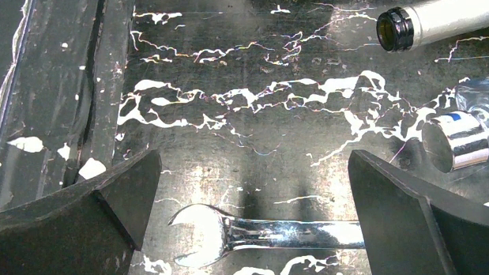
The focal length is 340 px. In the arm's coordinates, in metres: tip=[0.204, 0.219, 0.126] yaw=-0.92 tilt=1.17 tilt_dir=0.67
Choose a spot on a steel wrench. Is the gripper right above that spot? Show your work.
Steel wrench: at (262, 235)
Where the gripper would land: (262, 181)
Gap right in the picture ≈ -0.001 m
Gap up in the picture ≈ -0.038 m
Picture right, in the arm's axes = (cos(yaw), sin(yaw)) = (cos(-0.92), sin(-0.92)) = (0.606, -0.796)
Picture up, in the arm's axes = (-sin(yaw), cos(yaw)) = (0.796, 0.606)
Move = gap right · picture right + gap up · picture up = -0.001 · (0.606, -0.796) + (-0.038) · (0.796, 0.606) = (-0.031, -0.022) m
New position = tip + move = (0.204, 0.219) + (-0.031, -0.022) = (0.173, 0.197) m
Length of the move = √((-0.031)² + (-0.022)²) = 0.038 m
Lined up (within 0.02 m)? 0.038 ≥ 0.02, so no
